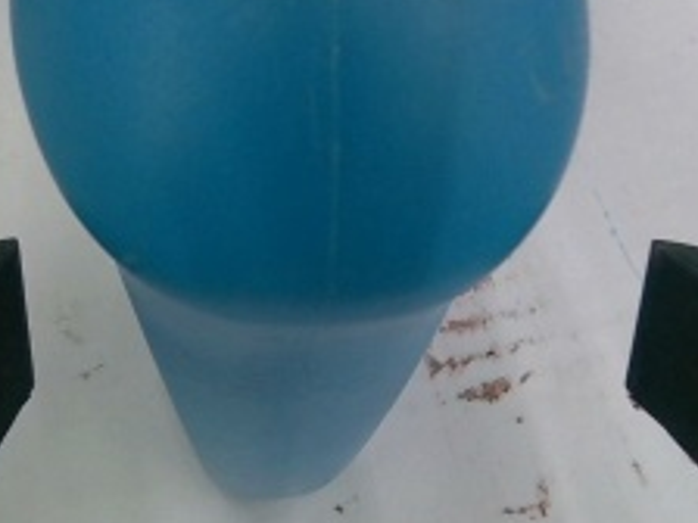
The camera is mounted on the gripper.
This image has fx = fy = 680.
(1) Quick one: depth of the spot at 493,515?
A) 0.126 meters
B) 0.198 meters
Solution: B)
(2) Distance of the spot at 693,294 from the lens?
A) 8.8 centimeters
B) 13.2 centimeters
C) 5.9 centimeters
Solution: A)
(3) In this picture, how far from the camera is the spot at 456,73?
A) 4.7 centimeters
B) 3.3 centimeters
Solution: A)
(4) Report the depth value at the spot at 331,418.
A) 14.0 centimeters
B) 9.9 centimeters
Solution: B)
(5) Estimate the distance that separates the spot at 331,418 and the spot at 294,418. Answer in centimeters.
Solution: 0.7 centimeters
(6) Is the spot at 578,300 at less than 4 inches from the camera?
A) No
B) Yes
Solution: A)
